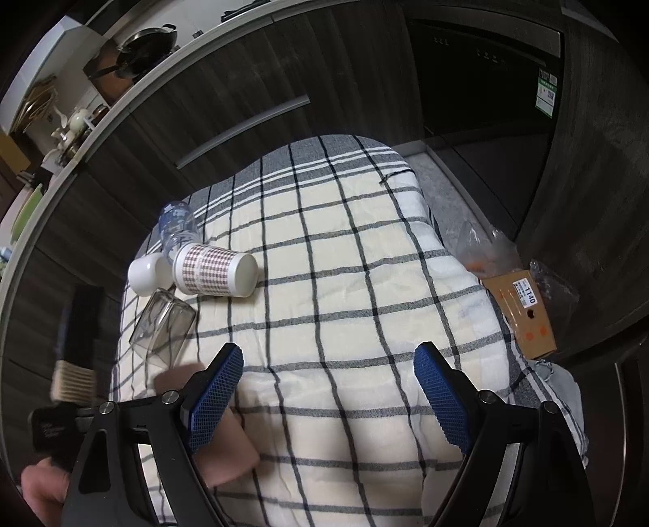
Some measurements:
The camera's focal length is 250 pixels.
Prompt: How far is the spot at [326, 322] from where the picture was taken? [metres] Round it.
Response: The camera is 0.25 m from the spot at [326, 322].

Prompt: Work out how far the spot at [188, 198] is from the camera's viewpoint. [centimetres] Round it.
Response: 49 cm, roughly.

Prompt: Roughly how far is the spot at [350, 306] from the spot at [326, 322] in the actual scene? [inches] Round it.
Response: Around 1 in.

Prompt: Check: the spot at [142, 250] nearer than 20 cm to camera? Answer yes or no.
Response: no

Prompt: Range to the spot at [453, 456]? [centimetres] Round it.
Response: 15 cm, roughly.

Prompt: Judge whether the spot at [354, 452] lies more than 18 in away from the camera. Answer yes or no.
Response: no

